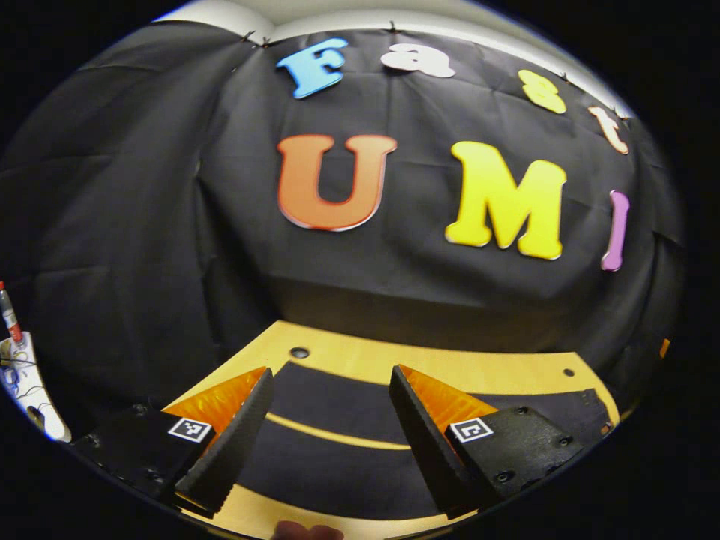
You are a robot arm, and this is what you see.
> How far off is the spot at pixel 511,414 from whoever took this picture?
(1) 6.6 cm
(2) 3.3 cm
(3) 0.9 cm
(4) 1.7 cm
1
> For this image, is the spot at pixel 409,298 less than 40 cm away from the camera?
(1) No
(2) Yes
1
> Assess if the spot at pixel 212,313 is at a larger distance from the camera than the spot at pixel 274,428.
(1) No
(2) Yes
2
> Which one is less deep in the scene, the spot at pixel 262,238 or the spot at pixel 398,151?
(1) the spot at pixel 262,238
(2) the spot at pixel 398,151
2
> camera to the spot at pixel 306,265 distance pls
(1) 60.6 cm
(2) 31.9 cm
1
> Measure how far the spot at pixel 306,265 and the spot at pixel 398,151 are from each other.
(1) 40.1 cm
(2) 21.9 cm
1
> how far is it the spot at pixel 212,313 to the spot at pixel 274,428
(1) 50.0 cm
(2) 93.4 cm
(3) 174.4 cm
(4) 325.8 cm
1
